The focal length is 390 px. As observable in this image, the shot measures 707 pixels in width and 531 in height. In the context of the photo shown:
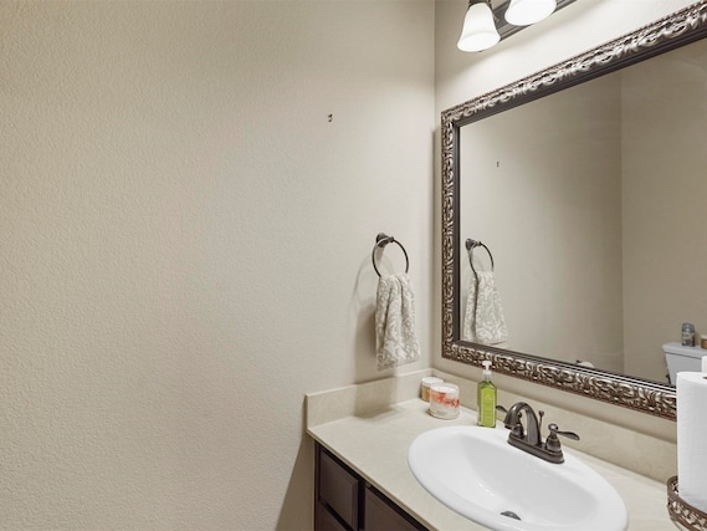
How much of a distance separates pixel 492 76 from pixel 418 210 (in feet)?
1.80

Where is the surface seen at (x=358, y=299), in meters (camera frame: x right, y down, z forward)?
(0.02, 0.12, 1.41)

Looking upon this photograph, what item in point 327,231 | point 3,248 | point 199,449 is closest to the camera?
point 3,248

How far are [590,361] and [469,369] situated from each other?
452mm

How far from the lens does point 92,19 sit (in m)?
1.00

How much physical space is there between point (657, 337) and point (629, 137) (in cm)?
53

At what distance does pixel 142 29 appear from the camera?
1.06m

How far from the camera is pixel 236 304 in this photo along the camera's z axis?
1.19 m

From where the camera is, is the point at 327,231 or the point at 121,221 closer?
the point at 121,221

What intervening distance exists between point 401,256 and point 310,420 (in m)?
0.69

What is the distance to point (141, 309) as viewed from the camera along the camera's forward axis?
41.6 inches

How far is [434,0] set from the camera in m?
1.60

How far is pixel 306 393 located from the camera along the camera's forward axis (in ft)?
4.28

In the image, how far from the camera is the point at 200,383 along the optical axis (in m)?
1.13

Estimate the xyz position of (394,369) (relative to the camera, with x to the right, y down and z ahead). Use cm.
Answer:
(16, 41, 150)

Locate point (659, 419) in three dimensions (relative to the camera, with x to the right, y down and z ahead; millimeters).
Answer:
(761, 383, 933)

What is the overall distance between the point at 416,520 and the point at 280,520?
61cm

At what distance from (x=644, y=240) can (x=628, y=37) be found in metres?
0.53

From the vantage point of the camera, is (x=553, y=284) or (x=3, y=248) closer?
(x=3, y=248)

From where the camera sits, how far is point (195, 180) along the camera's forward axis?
1129mm

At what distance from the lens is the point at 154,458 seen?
1.07m

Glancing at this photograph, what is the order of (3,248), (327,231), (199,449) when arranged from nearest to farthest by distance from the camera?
(3,248), (199,449), (327,231)

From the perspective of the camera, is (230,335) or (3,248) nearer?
(3,248)
